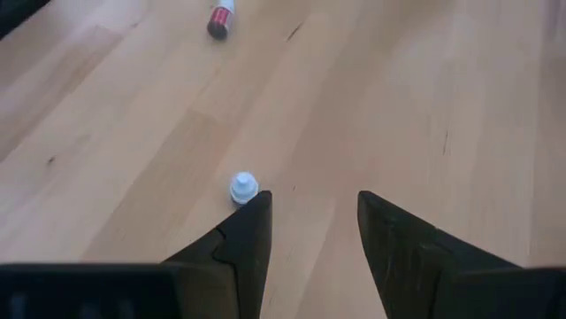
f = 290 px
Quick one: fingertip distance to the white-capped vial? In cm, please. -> 8.1 cm
